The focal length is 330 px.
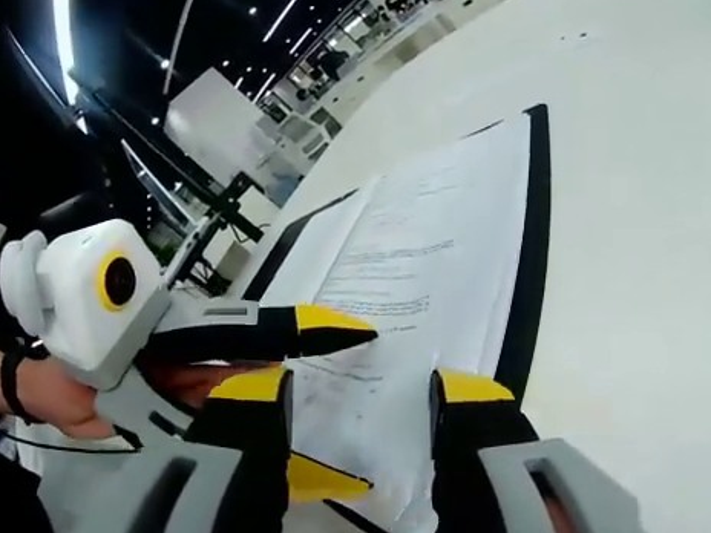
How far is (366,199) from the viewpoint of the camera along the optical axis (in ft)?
1.17

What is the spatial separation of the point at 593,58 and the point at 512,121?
0.12 meters

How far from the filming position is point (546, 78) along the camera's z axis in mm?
237

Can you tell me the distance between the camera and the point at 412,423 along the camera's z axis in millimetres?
134

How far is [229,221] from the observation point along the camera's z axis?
0.76m

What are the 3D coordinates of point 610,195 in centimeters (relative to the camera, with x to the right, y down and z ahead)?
(13.5, -3.4, 12.9)

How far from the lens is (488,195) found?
0.20m

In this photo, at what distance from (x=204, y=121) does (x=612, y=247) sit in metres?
4.84

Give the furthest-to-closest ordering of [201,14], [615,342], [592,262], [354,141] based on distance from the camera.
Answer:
[201,14]
[354,141]
[592,262]
[615,342]

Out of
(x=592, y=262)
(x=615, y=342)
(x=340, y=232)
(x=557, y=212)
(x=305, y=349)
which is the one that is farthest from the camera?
(x=340, y=232)

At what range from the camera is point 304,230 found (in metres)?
0.49

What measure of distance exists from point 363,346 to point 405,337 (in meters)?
0.03

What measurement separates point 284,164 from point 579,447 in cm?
426.5

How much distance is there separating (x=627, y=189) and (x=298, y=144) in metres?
3.56

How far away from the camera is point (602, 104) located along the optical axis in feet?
0.53

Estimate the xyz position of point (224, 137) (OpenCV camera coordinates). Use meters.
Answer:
(-1.839, -1.770, 3.995)

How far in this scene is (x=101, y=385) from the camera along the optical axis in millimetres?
111

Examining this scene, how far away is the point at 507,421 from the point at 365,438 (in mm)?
94

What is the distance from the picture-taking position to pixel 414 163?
1.057 feet

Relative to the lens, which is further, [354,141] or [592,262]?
[354,141]

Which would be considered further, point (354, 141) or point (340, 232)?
point (354, 141)

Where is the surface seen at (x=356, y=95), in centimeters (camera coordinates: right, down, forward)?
(0.6, -144.2, 247.5)
